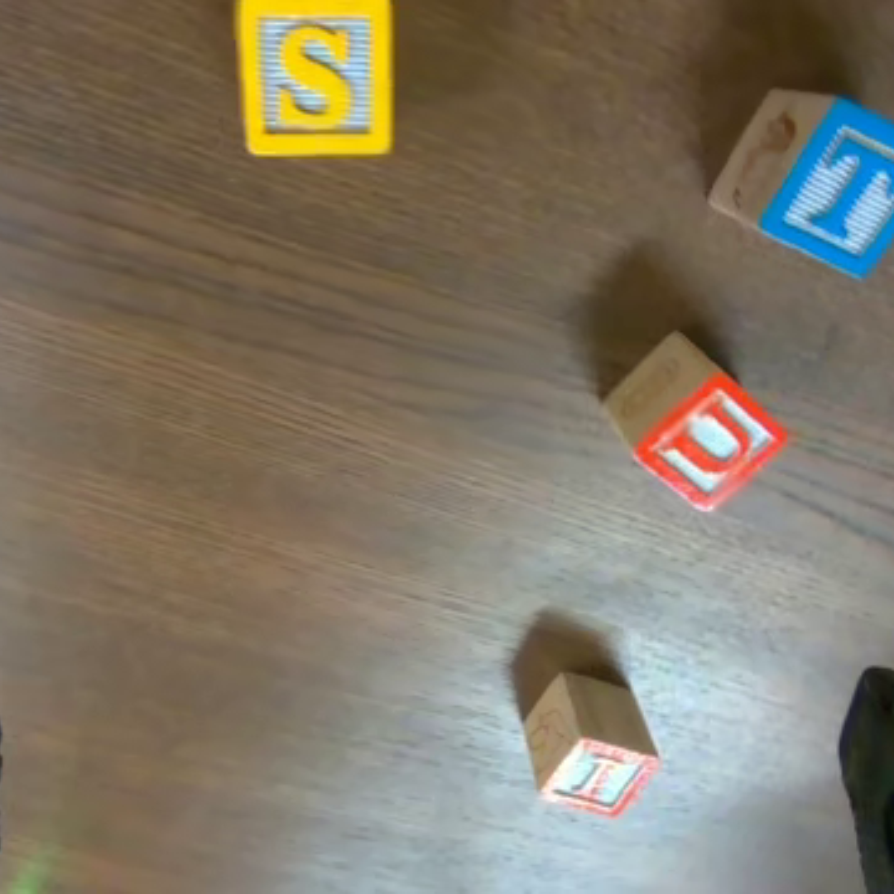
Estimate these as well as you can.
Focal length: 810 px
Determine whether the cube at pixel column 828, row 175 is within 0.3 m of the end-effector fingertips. Yes.
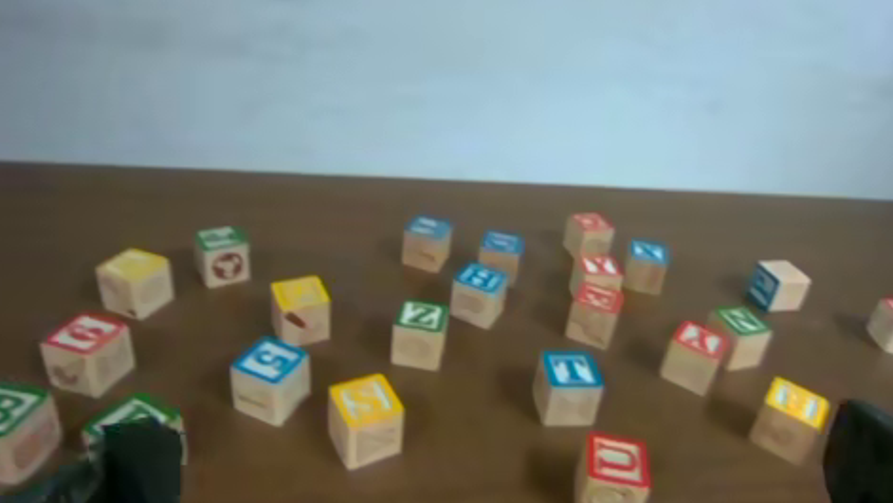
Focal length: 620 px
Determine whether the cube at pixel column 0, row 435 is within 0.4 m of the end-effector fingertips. Yes.
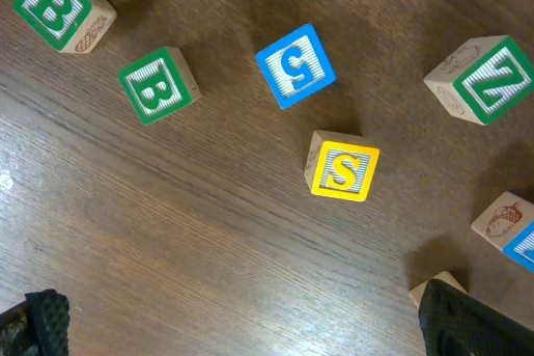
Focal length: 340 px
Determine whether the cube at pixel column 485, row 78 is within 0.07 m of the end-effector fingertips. No.
